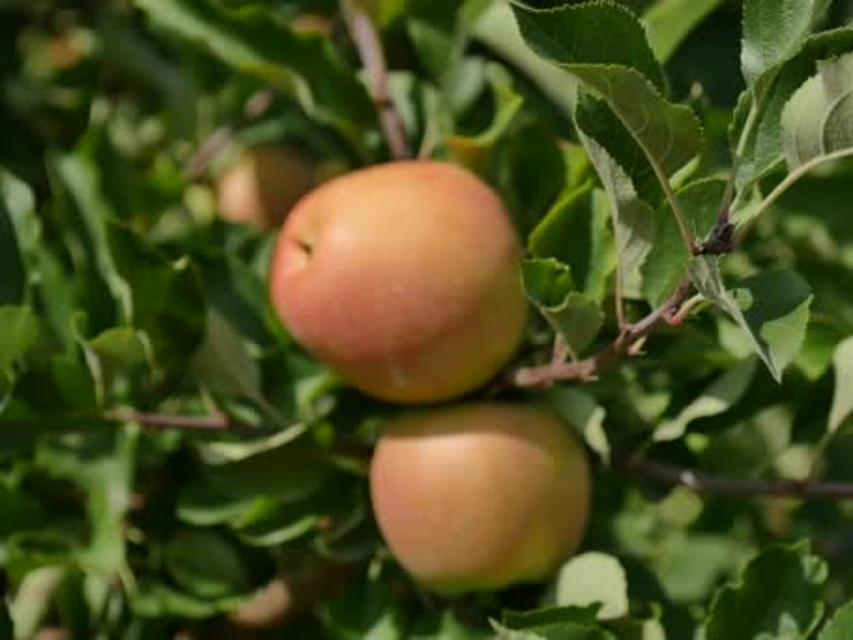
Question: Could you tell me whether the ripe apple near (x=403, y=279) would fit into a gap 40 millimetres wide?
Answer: no

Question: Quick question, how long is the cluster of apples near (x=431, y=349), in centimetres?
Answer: Estimated 13.2 centimetres.

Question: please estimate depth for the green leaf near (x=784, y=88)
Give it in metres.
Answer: Estimated at 0.575 metres.

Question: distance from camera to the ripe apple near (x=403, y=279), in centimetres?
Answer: Roughly 65.7 centimetres from the viewpoint.

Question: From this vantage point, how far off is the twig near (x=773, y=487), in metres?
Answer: It's roughly 0.694 metres from the lens.

